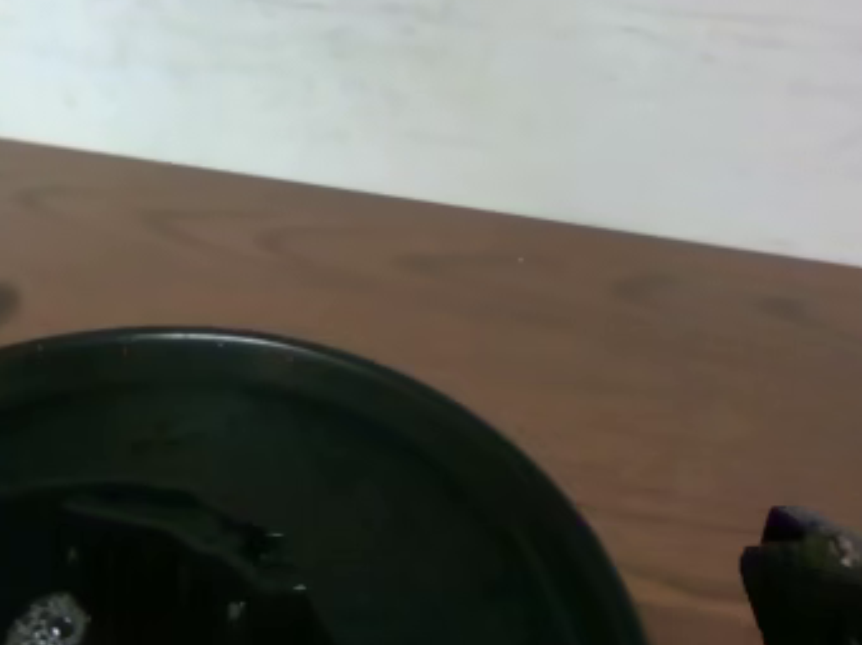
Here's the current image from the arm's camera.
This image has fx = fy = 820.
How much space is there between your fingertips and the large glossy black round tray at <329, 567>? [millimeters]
231 millimeters
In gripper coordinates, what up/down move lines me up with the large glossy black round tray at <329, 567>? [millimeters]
156 millimeters down
